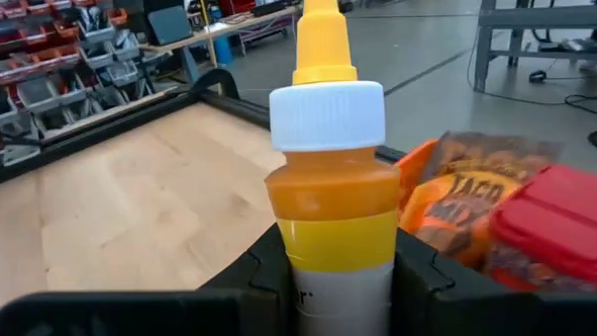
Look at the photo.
The depth at pixel (21, 1) is 64 in.
Straight-line distance, pixel (93, 161) to the squeeze bottle at (332, 186): 22 in.
Along the camera's viewing axis, pixel (543, 32) is 94 in out.
The picture puts pixel (301, 53) at a depth of 3 in.
Between pixel (21, 1) and pixel (330, 247), the distance is 89 in.
Seen from the camera, pixel (330, 247) lies at a depth of 3 in.
